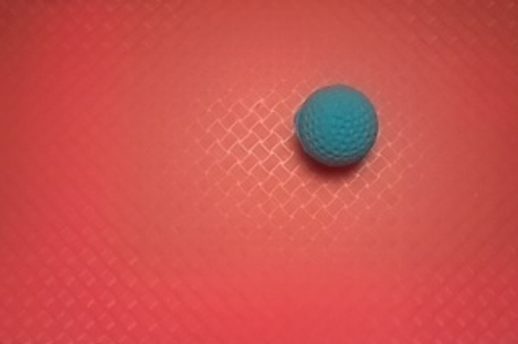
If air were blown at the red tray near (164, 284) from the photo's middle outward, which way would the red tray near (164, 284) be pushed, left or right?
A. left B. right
A.
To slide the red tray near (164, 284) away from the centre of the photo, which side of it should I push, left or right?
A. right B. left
A.
